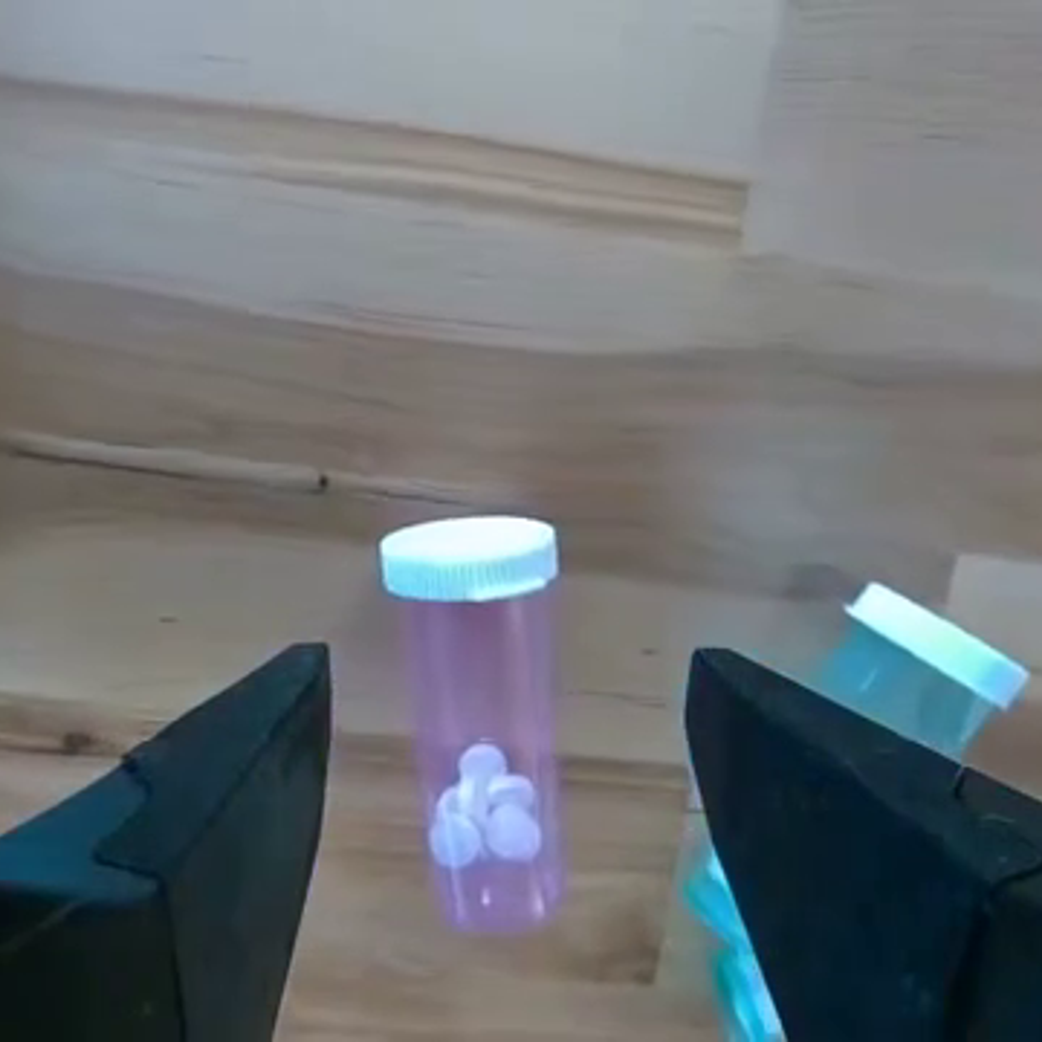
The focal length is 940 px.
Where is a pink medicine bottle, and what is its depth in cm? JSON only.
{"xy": [470, 565], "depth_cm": 14.6}
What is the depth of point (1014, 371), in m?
0.17
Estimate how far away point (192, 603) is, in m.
0.16
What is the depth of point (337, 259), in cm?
15.3
